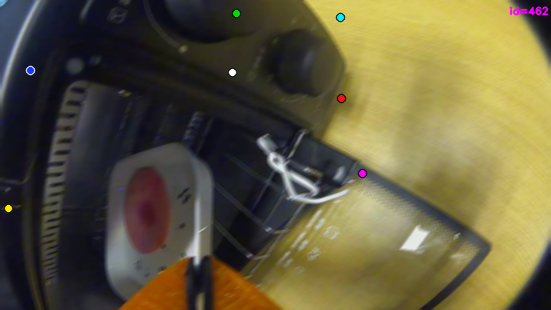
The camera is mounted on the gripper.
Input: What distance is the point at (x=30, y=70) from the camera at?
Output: Roughly 0.037 m.
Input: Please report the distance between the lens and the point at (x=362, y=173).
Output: Roughly 0.144 m.
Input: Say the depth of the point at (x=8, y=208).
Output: Roughly 0.042 m.
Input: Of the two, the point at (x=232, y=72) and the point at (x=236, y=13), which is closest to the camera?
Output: The point at (x=236, y=13).
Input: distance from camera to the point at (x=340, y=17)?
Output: Roughly 0.208 m.
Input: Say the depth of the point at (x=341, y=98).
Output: Roughly 0.205 m.
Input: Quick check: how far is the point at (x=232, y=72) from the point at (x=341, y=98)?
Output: Roughly 0.133 m.
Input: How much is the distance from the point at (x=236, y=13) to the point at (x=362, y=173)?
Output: Roughly 0.117 m.
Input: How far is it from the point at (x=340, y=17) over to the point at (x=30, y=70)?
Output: Roughly 0.252 m.
